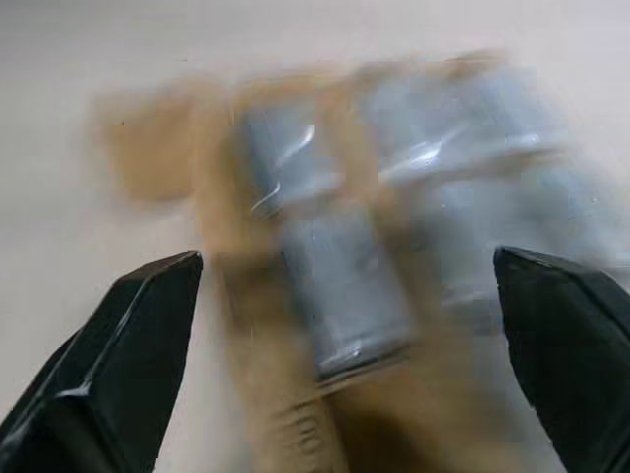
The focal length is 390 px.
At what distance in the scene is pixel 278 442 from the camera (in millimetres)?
98

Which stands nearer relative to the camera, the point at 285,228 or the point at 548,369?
the point at 548,369

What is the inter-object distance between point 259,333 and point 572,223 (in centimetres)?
10.7

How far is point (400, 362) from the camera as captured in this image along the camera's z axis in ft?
0.349

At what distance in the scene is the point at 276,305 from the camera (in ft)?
0.373

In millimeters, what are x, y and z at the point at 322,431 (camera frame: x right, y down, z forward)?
(2, 51, 102)

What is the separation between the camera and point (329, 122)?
0.480 feet

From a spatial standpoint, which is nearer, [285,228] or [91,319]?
[91,319]

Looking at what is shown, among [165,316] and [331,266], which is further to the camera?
[331,266]

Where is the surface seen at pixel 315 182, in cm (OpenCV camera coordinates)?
(0.0, -1.8, 13.3)

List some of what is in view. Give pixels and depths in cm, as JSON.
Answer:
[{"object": "cameras", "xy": [339, 287], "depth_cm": 11.6}]

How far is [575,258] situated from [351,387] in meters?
0.082

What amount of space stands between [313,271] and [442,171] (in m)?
0.063

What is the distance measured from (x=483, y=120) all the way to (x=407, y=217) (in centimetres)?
5.7

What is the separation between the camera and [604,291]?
2.70 inches

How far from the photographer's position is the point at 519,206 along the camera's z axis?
5.43 inches

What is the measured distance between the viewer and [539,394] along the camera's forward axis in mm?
79

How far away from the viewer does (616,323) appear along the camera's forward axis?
0.206ft
